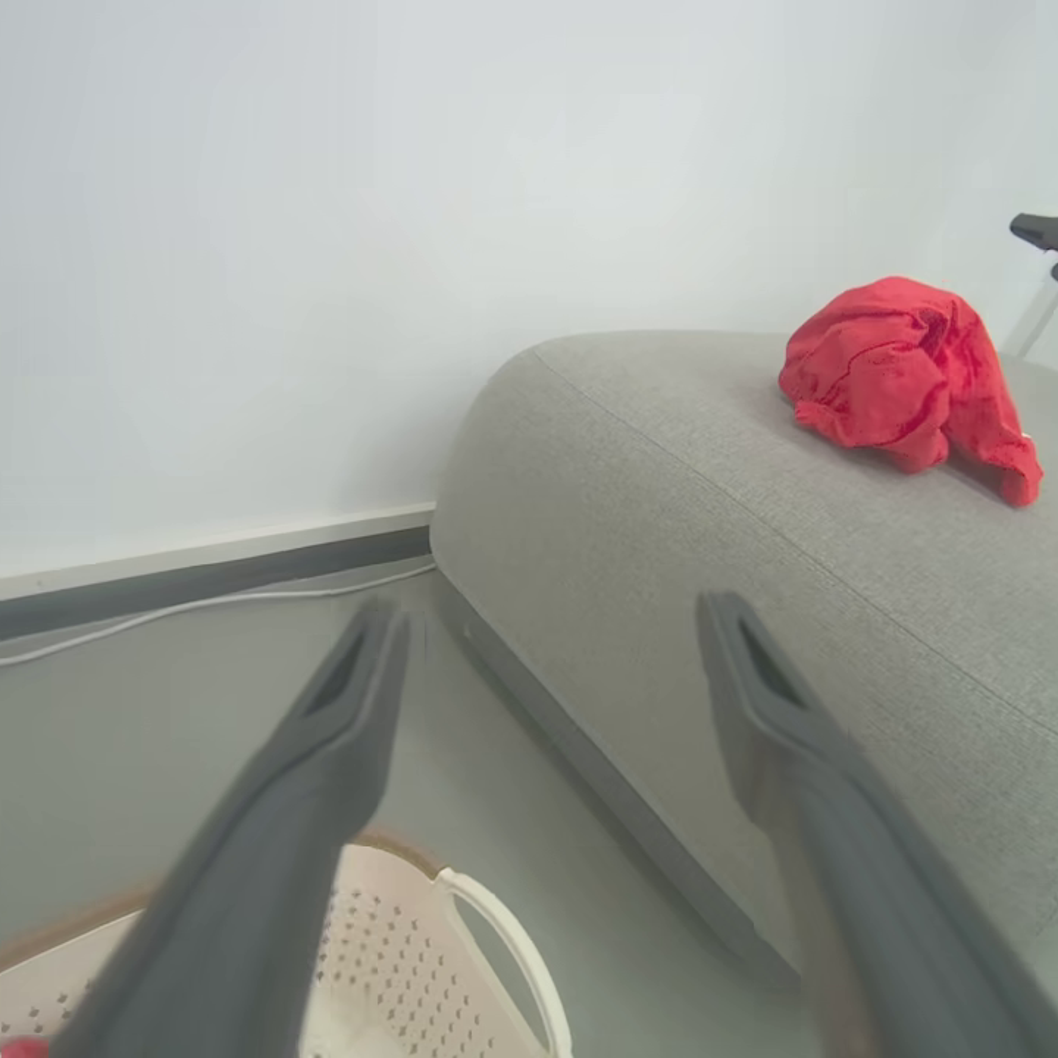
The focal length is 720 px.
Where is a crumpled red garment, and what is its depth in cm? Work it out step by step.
Location: (898, 368)
Edges: (790, 338), (1015, 410)
Size in pixels = sqrt((1015 - 790)**2 + (410 - 338)**2) = 236 px
Physical size ~ 15.9 cm
Depth = focal length * physical size / size in pixels = 720 * 15.9 / 236 = 48.5 cm
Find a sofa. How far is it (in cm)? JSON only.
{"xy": [1021, 619], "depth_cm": 39.1}
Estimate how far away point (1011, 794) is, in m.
0.349
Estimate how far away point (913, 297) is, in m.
0.462
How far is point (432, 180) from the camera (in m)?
0.591
